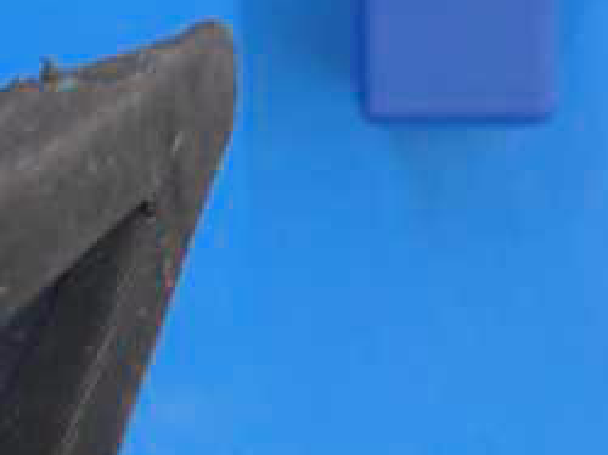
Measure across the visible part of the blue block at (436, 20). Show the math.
True span: about 4.0 cm
Edges: (356, 20), (558, 20)
Apparent span = 558 - 356 = 202 px
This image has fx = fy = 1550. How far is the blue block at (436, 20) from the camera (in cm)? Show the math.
Distance from the camera = focal length * true span / apparent span = 1550 * 4.0 / 202 = 30.7 cm
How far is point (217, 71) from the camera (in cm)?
16.2
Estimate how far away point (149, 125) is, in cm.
14.1
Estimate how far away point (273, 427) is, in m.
0.36
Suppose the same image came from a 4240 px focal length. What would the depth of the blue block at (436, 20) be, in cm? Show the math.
Distance from the camera = focal length * true span / apparent span = 4240 * 4.0 / 202 = 84.0 cm
